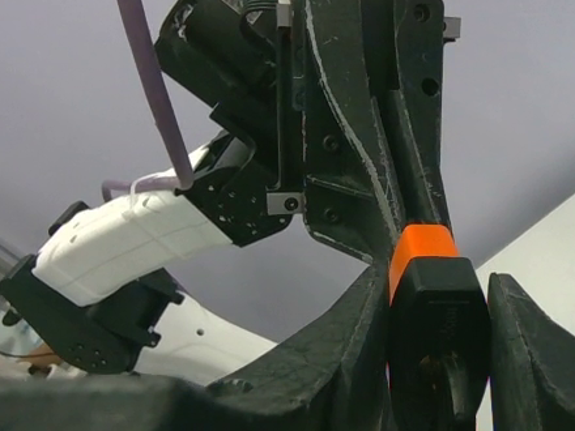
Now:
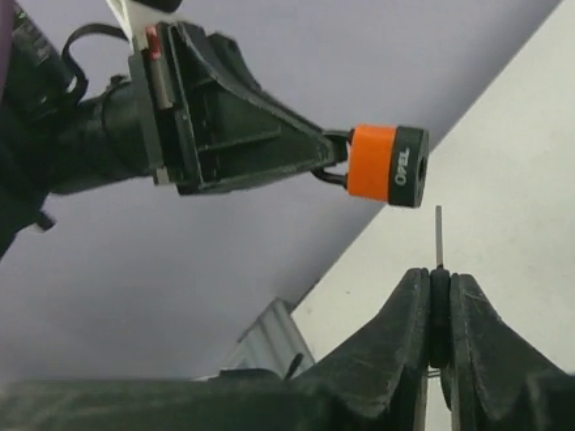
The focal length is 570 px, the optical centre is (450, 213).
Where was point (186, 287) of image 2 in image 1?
[316, 278]
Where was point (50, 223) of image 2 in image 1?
moved
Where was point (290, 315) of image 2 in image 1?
hidden
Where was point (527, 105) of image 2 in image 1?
out of view
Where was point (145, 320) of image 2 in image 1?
[274, 301]
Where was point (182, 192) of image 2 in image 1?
moved
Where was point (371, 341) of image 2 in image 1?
on the gripper
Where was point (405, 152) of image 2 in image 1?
moved
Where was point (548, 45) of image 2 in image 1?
out of view
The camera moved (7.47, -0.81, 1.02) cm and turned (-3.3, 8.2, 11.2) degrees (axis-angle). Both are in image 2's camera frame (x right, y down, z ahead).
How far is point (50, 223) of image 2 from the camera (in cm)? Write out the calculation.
In image 1: it moved, so can't triangulate
Depth by eye ≈ 37.5 cm
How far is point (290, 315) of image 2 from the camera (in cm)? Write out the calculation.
In image 1: hidden, so can't triangulate
Depth by eye ≈ 84.2 cm
